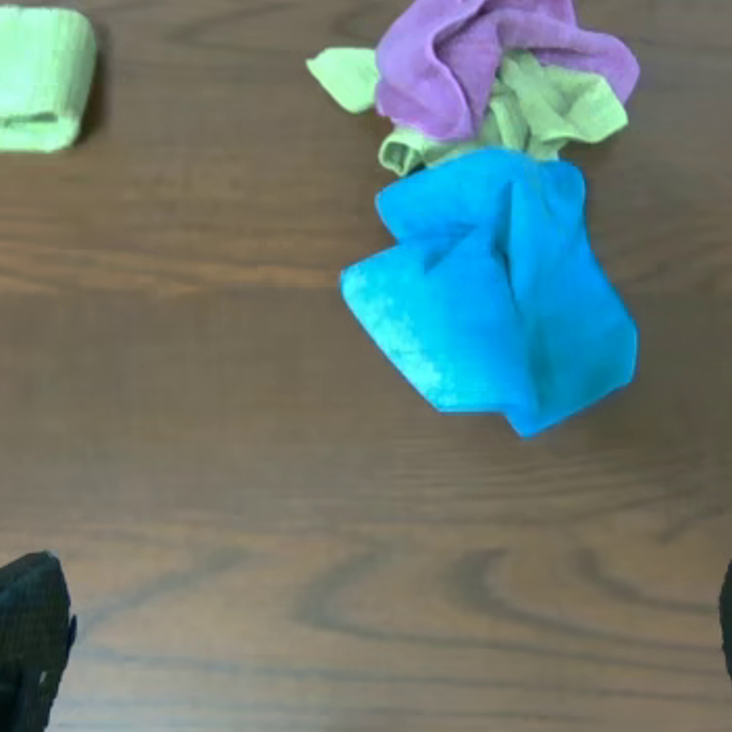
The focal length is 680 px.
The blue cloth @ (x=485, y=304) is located 0.34 metres from the end effector's fingertips.
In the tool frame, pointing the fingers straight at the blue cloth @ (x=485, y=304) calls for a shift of 0.06 metres to the right and 0.07 metres down.
